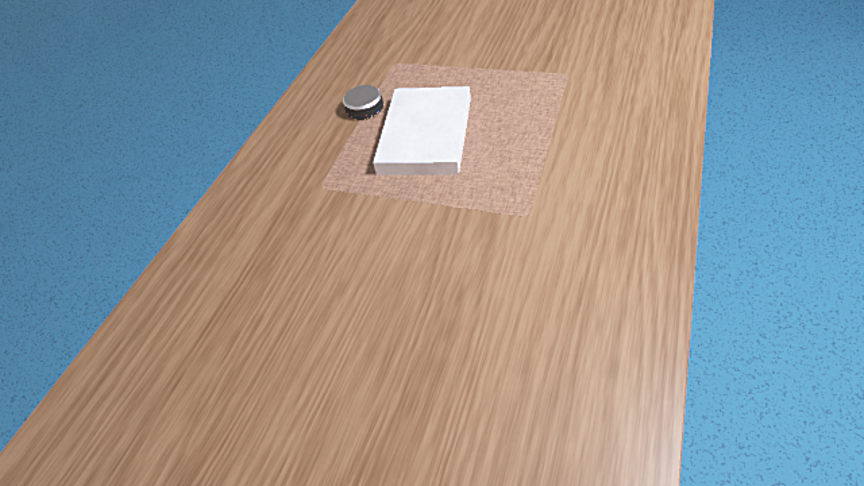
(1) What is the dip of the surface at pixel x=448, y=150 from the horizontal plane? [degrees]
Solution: 0 degrees
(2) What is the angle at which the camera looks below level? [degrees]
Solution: 49 degrees
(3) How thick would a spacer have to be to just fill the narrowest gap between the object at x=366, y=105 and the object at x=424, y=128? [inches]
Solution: 1.0 in
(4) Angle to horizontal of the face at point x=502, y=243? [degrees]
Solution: 0 degrees
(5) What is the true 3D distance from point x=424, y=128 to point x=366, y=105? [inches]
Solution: 6.2 in
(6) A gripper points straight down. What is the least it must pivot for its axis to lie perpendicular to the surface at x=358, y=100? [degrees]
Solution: 2 degrees
